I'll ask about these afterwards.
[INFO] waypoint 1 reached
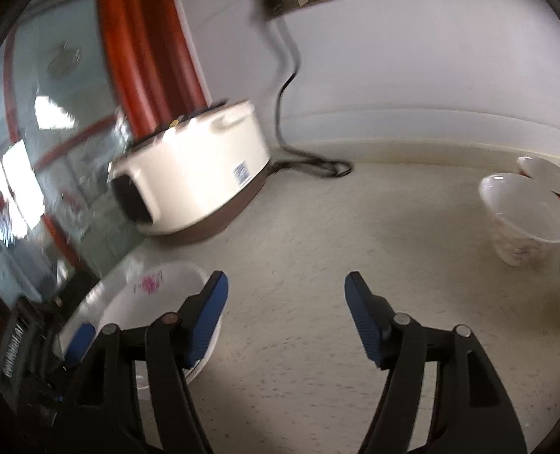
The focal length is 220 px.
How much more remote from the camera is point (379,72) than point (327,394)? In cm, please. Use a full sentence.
From the viewpoint, point (379,72) is farther than point (327,394) by approximately 14.7 cm.
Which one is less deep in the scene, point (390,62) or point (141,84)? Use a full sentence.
Comparing point (390,62) with point (141,84), the nearer to the camera is point (390,62).
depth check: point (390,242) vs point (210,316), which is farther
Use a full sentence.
Seen from the camera, of point (390,242) and point (210,316) the further one is point (390,242).
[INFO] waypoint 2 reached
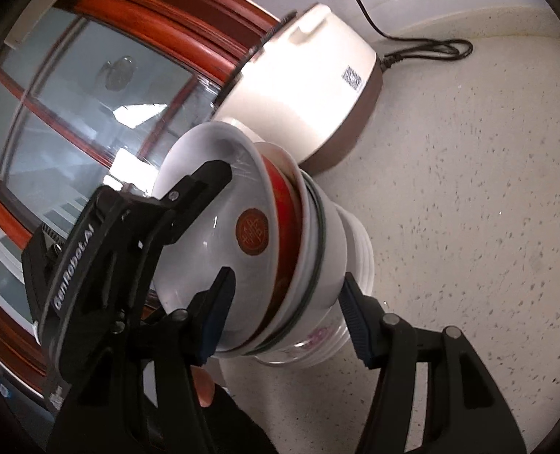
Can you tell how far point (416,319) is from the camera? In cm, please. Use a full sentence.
The distance from the camera to point (416,319) is 11.4 cm.
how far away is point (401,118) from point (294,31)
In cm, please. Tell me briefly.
Straight-line distance, point (294,31) to point (401,118): 14.9 cm.
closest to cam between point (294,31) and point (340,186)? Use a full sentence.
Checking point (294,31) against point (340,186), the one with less depth is point (294,31).
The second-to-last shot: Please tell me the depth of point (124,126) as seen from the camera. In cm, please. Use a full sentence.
Point (124,126) sits 41.2 cm from the camera.
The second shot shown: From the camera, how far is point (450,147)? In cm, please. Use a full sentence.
The range from the camera to point (450,147) is 14.0 cm.
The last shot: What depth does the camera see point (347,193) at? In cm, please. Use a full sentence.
Measured from the camera, point (347,193) is 22.7 cm away.
